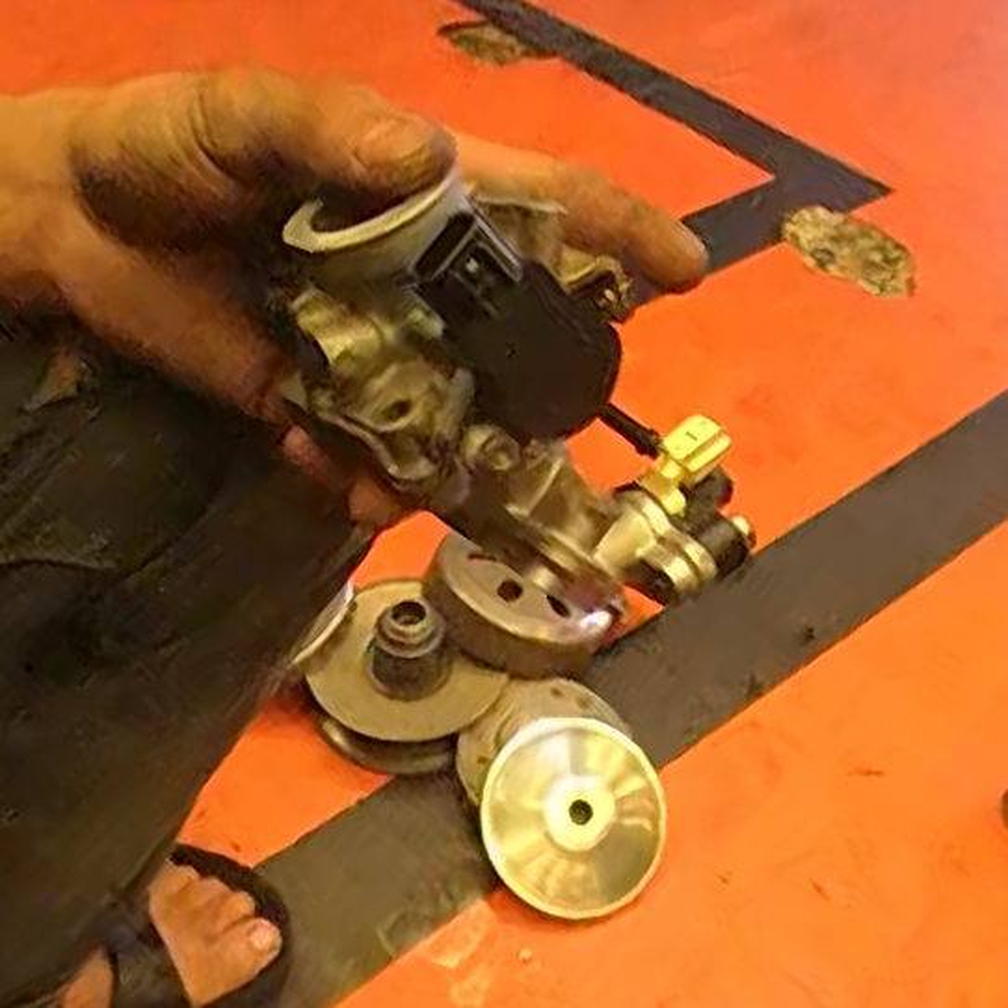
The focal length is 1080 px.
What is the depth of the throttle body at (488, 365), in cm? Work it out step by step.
Endpoints: (303, 206), (740, 565)
True size ≈ 12.5 cm
Size in the image = √((740 - 303)² + (565 - 206)²) = 566 px
Depth = focal length × true size / size in the image = 1080 × 12.5 / 566 = 23.9 cm
